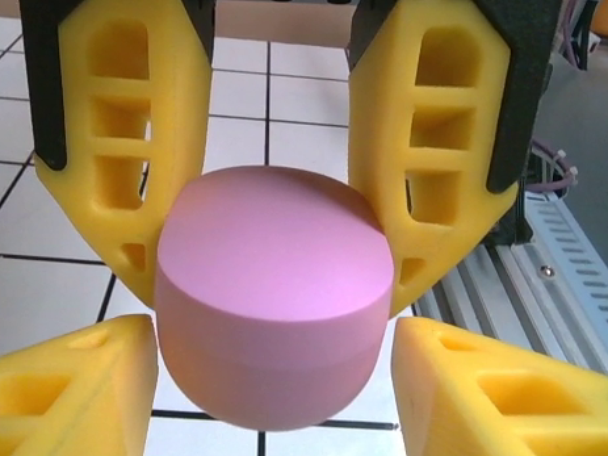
How much jaw opening does the charging case require (meters)? Answer: 0.036 m.
What's the depth to the charging case (meters)? Answer: 0.077 m.
